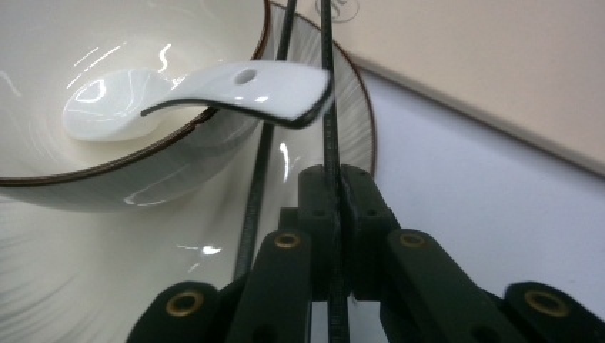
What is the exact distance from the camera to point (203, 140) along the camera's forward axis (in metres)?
0.088

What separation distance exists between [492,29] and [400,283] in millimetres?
207

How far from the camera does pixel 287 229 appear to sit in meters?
0.078

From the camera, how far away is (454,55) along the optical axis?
190mm

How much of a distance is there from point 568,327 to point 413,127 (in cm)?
13.0

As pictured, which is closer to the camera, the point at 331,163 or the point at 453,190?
the point at 331,163

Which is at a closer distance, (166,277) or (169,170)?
(169,170)

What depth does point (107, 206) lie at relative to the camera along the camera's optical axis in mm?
95

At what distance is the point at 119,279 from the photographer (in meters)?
0.129

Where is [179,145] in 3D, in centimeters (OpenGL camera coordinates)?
(-3.2, 0.7, -8.1)

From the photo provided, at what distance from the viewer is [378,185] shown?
154mm

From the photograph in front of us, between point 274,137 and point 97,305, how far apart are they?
0.344 feet

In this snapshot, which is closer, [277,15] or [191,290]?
[191,290]

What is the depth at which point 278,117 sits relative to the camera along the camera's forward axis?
65mm

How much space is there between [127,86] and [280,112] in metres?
0.106

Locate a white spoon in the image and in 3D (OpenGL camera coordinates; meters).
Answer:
(200, 93), at (-0.026, 0.020, -0.079)

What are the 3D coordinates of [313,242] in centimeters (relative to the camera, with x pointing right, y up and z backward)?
(0.3, -1.8, -7.8)

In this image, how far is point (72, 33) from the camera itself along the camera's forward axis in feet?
0.426
